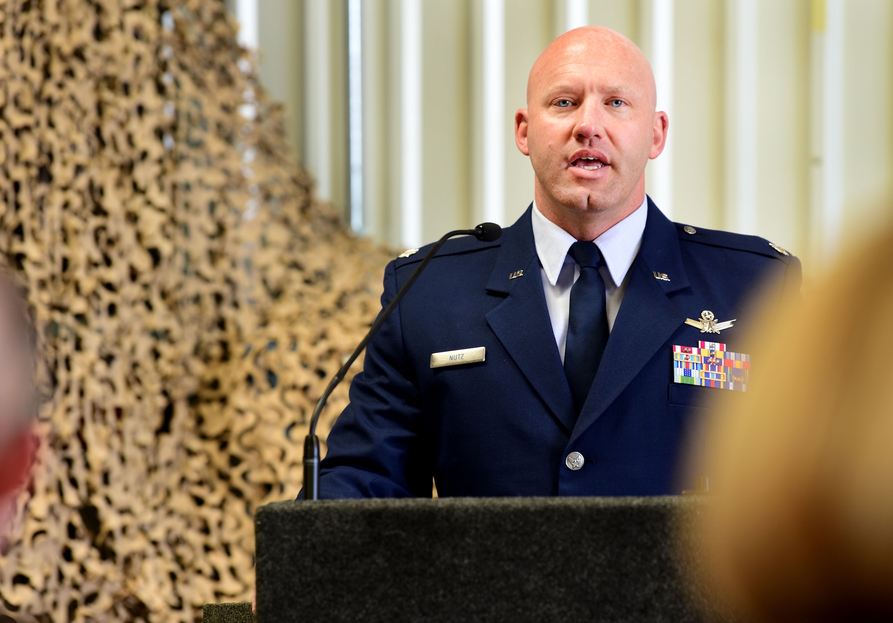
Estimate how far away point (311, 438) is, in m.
4.40
